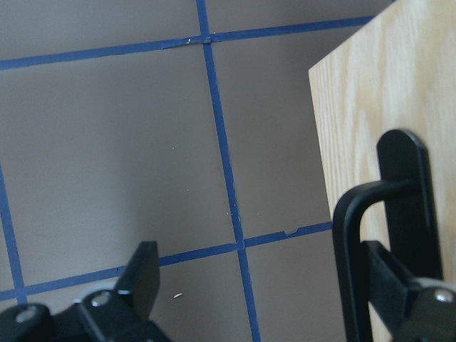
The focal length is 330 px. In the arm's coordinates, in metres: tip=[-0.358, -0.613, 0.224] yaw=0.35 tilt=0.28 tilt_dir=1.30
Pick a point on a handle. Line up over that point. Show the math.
Handle: pixel (347, 271)
Spot straight below the gripper: (217, 208)
Offset right in the picture ≈ 0.033 m
Offset up in the picture ≈ -0.005 m
Picture right, in the arm's axes = (cos(yaw), sin(yaw)) = (cos(0.35), sin(0.35)) = (0.939, 0.343)
Picture up, in the arm's axes = (-sin(yaw), cos(yaw)) = (-0.343, 0.939)
Move = offset right × picture right + offset up × picture up = 0.033 × (0.939, 0.343) + (-0.005) × (-0.343, 0.939) = (0.033, 0.007) m
New position = tip + move = (-0.358, -0.613) + (0.033, 0.007) = (-0.325, -0.606) m
Distance to move = √(0.033² + 0.007²) = 0.034 m
Lined up to begin with (within 0.02 m)? 0.034 ≥ 0.02, so no
